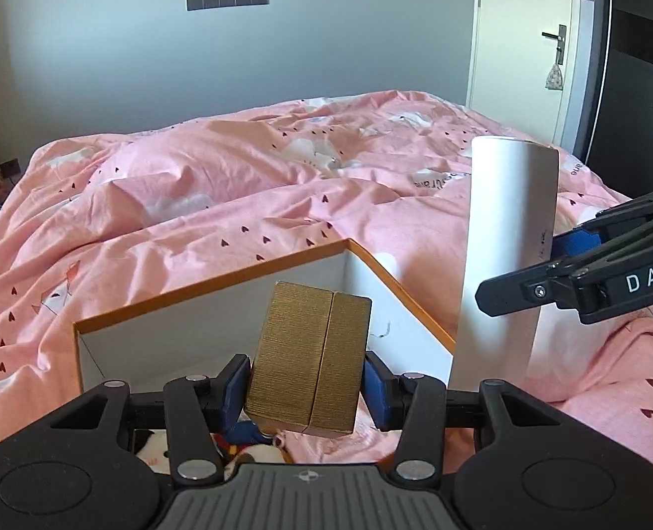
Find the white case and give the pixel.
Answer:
[505,258]

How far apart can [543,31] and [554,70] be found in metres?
0.265

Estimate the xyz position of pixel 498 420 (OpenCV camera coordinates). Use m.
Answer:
(0.039, 0.034, 0.072)

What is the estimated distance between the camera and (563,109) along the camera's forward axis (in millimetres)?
1745

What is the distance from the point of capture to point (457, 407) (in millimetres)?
91

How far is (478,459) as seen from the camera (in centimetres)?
5.8

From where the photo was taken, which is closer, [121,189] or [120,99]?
[121,189]

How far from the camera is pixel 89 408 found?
72mm

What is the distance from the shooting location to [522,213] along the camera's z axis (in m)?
0.161

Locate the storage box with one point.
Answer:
(251,443)

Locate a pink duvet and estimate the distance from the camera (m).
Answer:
(217,188), 0.649 m

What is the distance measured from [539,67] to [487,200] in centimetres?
235.0

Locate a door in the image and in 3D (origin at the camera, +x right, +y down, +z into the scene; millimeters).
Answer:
(535, 34), at (1304, -1416, 1692)

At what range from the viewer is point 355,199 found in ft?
2.020

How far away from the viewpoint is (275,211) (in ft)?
2.002

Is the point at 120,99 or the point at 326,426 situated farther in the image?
the point at 120,99

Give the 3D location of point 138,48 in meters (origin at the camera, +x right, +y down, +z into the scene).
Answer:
(-0.931, -1.111, 1.473)

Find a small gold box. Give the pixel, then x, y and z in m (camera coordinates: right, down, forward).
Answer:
[310,358], at (-0.006, 0.036, 0.139)

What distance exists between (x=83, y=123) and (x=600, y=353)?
7.099 ft

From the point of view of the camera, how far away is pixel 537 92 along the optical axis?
1865 mm

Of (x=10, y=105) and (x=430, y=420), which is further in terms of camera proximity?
(x=10, y=105)

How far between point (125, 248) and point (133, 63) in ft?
5.093
